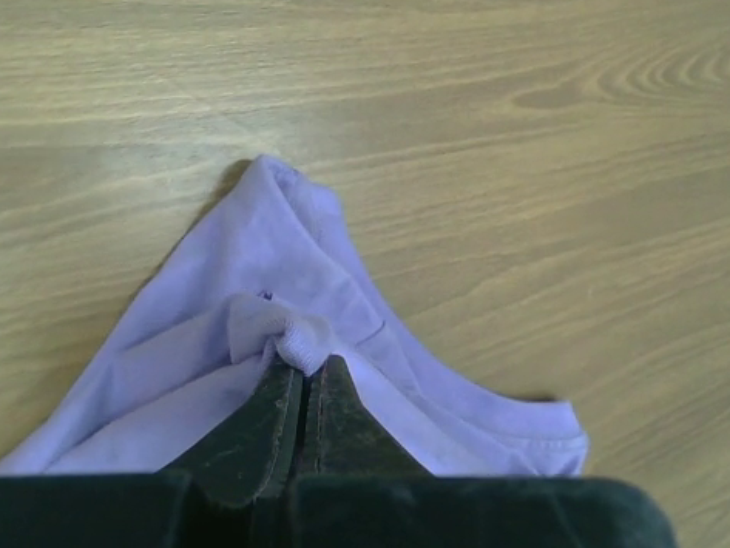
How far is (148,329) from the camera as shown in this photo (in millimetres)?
210

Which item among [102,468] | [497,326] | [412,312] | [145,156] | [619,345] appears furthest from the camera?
[619,345]

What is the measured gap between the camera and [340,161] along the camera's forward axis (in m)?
0.245

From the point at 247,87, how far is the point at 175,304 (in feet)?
0.277

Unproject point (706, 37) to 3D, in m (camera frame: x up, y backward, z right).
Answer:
(0.133, -0.352, 0.192)

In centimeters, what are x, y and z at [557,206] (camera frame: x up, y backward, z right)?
(3.4, -30.7, 9.6)

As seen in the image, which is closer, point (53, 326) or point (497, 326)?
point (53, 326)

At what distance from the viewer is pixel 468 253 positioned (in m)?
0.282

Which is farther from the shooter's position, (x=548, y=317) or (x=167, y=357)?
(x=548, y=317)

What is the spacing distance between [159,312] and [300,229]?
0.060 m

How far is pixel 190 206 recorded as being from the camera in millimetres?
217

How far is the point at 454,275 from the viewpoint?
0.917 ft

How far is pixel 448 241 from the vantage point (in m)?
0.276

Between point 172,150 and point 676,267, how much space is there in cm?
29.4

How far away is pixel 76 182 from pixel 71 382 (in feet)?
0.224

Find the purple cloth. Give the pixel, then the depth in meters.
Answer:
[286, 289], 0.229 meters

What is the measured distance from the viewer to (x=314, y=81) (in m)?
0.237

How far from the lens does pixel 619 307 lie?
33.9 centimetres
